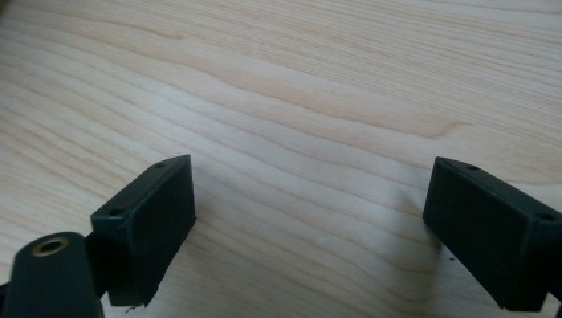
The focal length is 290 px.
At what distance from the camera does the spot at pixel (400,149) appear?
a: 23.8 centimeters
b: 50.6 centimeters
c: 5.3 centimeters
d: 11.2 centimeters
d: 11.2 centimeters
Let me know the depth of the spot at pixel (249,289).
a: 15.8 centimeters
b: 8.9 centimeters
c: 5.1 centimeters
b: 8.9 centimeters
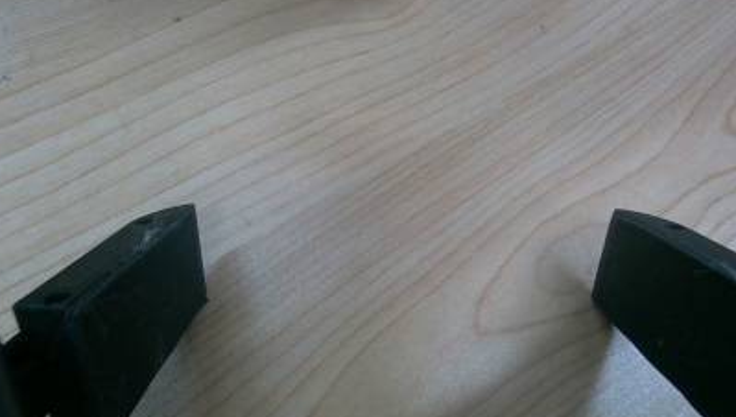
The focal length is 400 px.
At what distance from the camera does the spot at pixel (449,102) appear?
a: 6.6 centimeters
b: 12.0 centimeters
b: 12.0 centimeters
Let me know the depth of the spot at pixel (124,272).
a: 3.0 centimeters
b: 6.2 centimeters
b: 6.2 centimeters
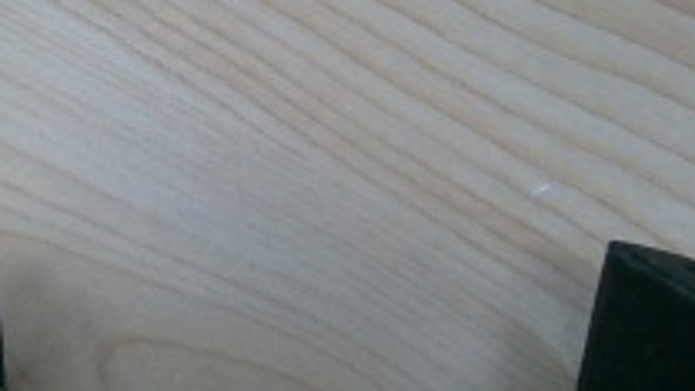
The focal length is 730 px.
At what distance from the camera does the spot at pixel (382,78) appear?
a: 19.0 centimeters
b: 13.1 centimeters
c: 39.9 centimeters
d: 27.5 centimeters
b: 13.1 centimeters
Let me know the depth of the spot at pixel (168,325).
a: 18.8 centimeters
b: 10.1 centimeters
b: 10.1 centimeters
